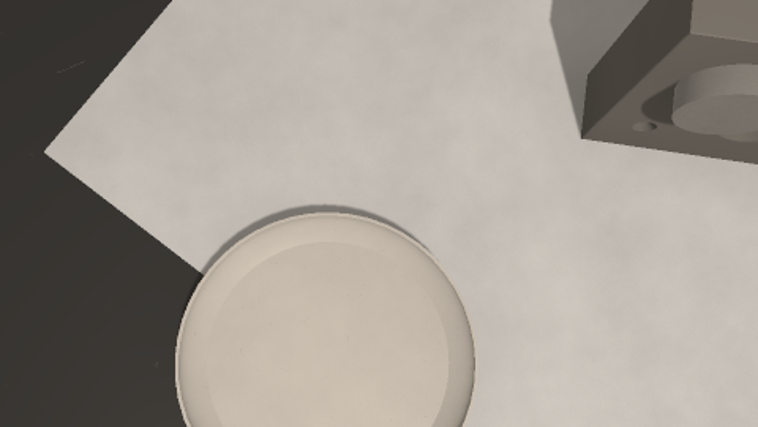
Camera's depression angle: 77 degrees
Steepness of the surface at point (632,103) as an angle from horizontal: 90 degrees
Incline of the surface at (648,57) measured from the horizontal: 90 degrees
